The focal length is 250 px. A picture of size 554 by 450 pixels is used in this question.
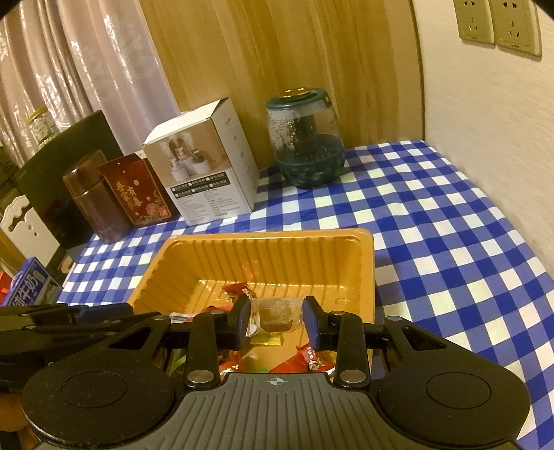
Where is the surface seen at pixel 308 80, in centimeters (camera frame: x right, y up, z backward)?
(6.1, 30.7, -43.0)

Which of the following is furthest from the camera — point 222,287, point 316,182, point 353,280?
point 316,182

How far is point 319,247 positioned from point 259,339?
121mm

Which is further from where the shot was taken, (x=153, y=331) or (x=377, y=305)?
(x=377, y=305)

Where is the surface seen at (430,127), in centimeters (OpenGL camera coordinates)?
(34.4, 25.1, -46.3)

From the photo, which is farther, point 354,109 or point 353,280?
point 354,109

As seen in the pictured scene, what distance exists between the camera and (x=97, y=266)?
0.466 meters

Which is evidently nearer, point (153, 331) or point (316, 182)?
point (153, 331)

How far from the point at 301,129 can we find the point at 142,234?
0.384 metres

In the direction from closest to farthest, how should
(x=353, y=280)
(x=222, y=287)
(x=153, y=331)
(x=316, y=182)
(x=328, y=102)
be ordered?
(x=153, y=331) → (x=353, y=280) → (x=222, y=287) → (x=328, y=102) → (x=316, y=182)

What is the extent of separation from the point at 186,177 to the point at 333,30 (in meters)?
0.387

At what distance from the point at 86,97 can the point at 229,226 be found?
1427mm

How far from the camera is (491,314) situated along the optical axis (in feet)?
0.673

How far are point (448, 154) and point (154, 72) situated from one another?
1394 mm

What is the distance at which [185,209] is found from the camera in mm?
457

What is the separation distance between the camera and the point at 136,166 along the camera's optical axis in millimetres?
422

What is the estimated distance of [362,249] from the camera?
245mm

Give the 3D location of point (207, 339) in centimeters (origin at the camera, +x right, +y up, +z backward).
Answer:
(-2.1, -3.1, -7.4)

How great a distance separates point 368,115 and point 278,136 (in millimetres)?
226

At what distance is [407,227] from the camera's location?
1.094 ft

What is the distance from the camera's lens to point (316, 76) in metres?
0.424

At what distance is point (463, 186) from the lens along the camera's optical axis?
0.358 m

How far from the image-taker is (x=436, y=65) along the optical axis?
344mm
